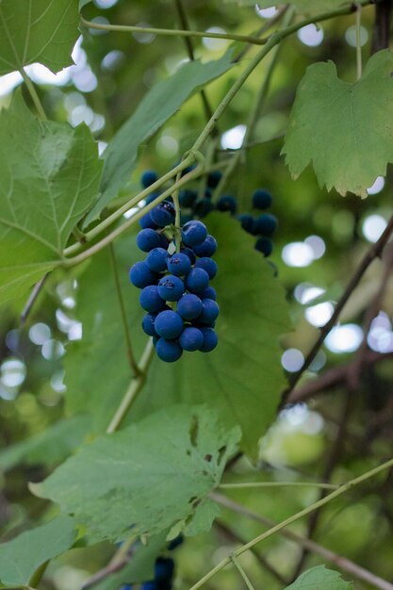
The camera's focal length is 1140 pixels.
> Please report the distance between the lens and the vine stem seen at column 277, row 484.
around 56.0 cm
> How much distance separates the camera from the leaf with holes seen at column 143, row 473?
around 57.9 cm
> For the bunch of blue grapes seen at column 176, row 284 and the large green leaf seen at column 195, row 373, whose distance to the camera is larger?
the large green leaf
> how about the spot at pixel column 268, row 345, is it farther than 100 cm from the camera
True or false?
false
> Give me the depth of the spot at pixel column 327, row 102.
around 52.9 cm
